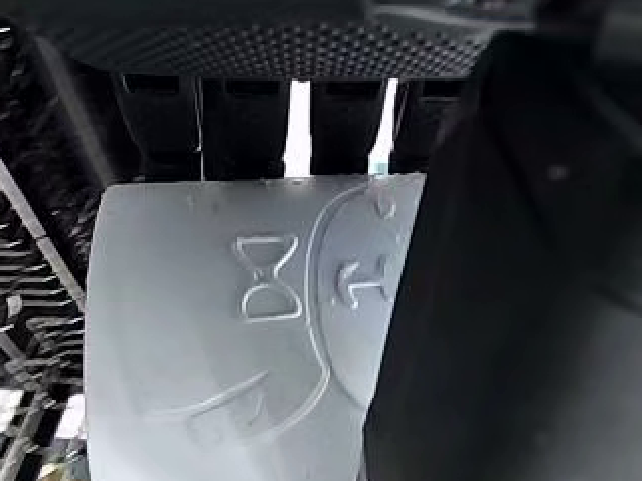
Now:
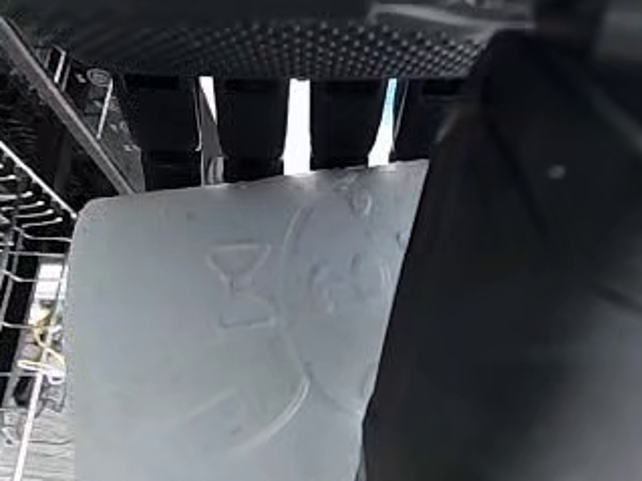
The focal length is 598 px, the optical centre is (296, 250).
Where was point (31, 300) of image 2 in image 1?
[57, 426]
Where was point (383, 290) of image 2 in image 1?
hidden
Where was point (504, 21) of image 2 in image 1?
on the gripper
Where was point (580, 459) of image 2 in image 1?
on the gripper
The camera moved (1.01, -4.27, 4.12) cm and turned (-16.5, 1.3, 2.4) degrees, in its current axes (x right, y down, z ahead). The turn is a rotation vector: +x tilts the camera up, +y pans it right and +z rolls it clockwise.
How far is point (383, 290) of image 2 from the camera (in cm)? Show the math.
Same point in image 1: hidden, so can't triangulate
Depth by eye ≈ 9.9 cm
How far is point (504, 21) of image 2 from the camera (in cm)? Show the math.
Same point in image 1: it moves with the camera, so can't triangulate
Depth by eye ≈ 5.0 cm
